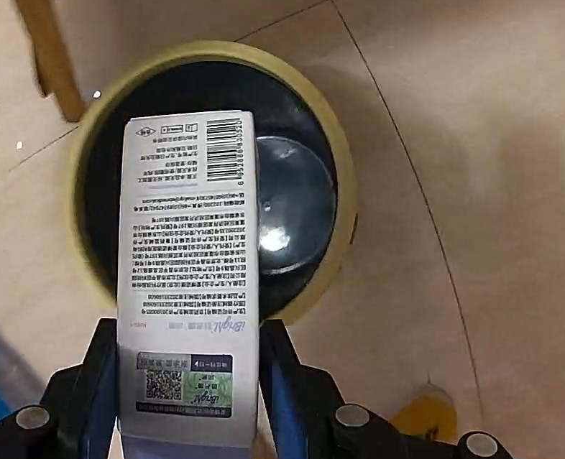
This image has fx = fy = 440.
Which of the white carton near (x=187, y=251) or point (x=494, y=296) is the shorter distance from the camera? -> It's the white carton near (x=187, y=251).
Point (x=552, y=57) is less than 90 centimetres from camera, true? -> Yes.
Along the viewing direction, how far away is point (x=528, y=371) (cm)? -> Looks like 52.0 centimetres.
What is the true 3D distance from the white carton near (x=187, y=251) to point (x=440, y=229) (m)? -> That's roughly 0.491 metres.
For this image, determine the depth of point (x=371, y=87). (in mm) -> Around 549 millimetres.
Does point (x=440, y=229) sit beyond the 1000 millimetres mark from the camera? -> No.
